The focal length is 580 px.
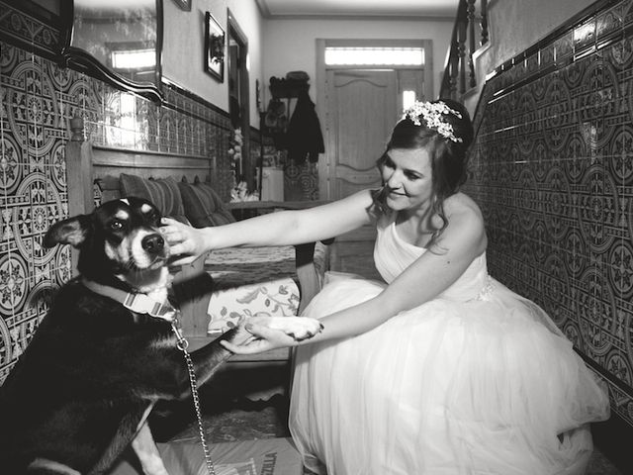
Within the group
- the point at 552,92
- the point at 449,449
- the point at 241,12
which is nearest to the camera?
the point at 449,449

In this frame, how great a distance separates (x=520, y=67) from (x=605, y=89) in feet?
4.60

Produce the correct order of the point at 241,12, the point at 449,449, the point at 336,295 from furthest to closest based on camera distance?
the point at 241,12 → the point at 336,295 → the point at 449,449

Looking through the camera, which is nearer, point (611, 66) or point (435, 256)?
point (435, 256)

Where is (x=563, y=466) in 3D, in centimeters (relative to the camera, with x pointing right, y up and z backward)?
(67, -62, -157)

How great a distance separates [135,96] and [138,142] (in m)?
0.24

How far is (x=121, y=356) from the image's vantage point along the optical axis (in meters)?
1.41

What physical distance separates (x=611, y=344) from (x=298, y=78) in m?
6.52

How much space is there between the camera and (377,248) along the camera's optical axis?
6.74 ft

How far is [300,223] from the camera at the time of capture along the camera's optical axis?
6.65ft

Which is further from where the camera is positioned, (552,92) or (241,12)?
(241,12)

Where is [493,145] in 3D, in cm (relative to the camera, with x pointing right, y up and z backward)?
(130, 67, -425)

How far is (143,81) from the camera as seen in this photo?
2998mm

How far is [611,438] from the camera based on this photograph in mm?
2111

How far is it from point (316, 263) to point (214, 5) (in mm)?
3014

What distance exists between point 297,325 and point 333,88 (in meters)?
7.38

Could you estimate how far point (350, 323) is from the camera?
1.59 metres

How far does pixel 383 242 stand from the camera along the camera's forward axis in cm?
201

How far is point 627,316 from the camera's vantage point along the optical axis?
2.10m

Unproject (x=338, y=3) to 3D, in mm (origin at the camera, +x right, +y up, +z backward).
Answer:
(301, 3166, -7793)

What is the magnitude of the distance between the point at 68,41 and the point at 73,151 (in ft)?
1.26

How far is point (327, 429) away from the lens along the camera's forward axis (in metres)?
1.63

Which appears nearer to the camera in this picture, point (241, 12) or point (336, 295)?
point (336, 295)
